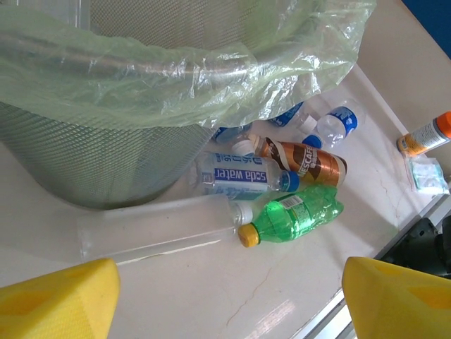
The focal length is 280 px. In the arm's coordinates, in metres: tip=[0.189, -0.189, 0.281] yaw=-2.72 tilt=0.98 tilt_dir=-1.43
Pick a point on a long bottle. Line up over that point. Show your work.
Long bottle: at (242, 178)
Going straight down, the gripper lands at: (143, 299)
Error right in the picture ≈ 0.101 m
Error up in the picture ≈ 0.143 m
Picture right, in the arm's axes = (cos(yaw), sin(yaw)) = (cos(-2.72), sin(-2.72)) = (-0.912, -0.409)
Picture up, in the arm's axes = (-sin(yaw), cos(yaw)) = (0.409, -0.912)
Move = error right × picture right + error up × picture up = 0.101 × (-0.912, -0.409) + 0.143 × (0.409, -0.912) = (-0.034, -0.172) m
New position = tip + move = (0.189, -0.189) + (-0.034, -0.172) = (0.155, -0.361) m
Length of the move = √((-0.034)² + (-0.172)²) = 0.175 m
Lined up already (within 0.02 m)? 0.175 ≥ 0.02, so no
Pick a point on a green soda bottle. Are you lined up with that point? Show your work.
Green soda bottle: at (289, 217)
Going straight down, the gripper lands at: (143, 299)
Error right in the picture ≈ 0.168 m
Error up in the picture ≈ 0.098 m
Picture right, in the arm's axes = (cos(yaw), sin(yaw)) = (cos(-2.72), sin(-2.72)) = (-0.912, -0.409)
Picture up, in the arm's axes = (-sin(yaw), cos(yaw)) = (0.409, -0.912)
Move = error right × picture right + error up × picture up = 0.168 × (-0.912, -0.409) + 0.098 × (0.409, -0.912) = (-0.113, -0.158) m
New position = tip + move = (0.189, -0.189) + (-0.113, -0.158) = (0.076, -0.347) m
Length of the move = √((-0.113)² + (-0.158)²) = 0.194 m
Lined up (within 0.02 m)? 0.194 ≥ 0.02, so no
